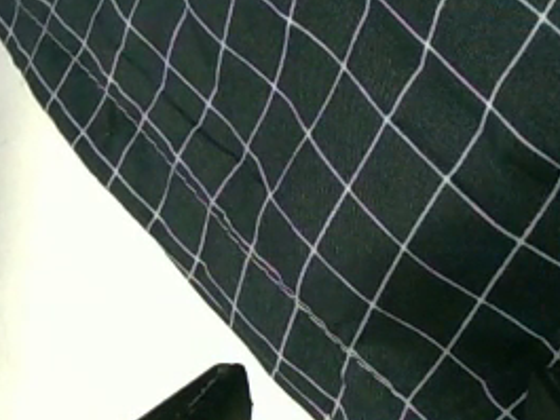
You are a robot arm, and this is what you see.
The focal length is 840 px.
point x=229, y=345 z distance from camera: 0.213 metres
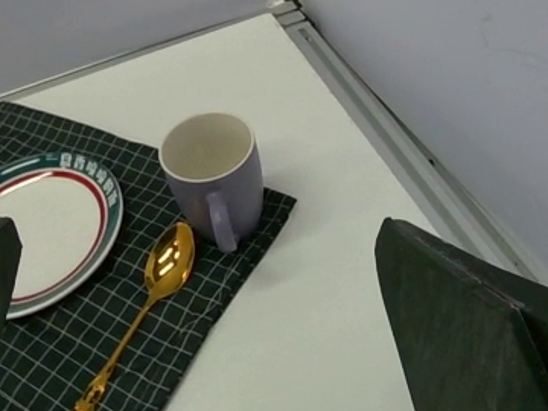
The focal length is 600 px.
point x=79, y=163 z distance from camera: 0.611 metres
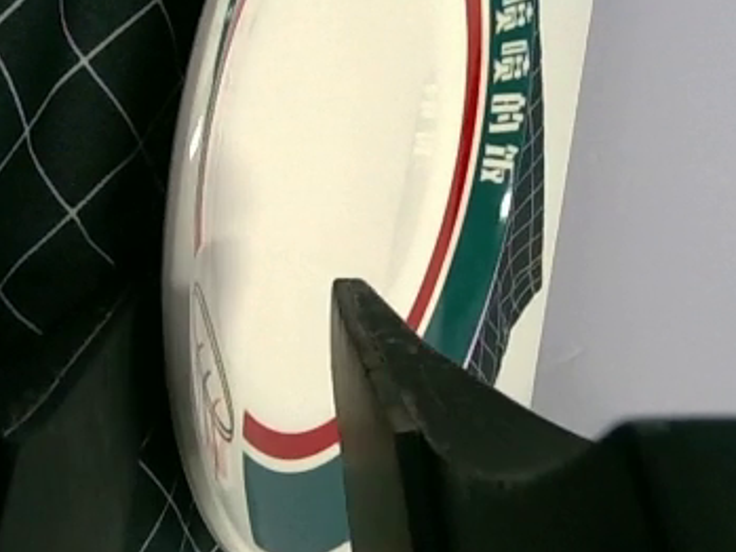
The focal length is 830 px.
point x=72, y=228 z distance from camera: 0.121 metres
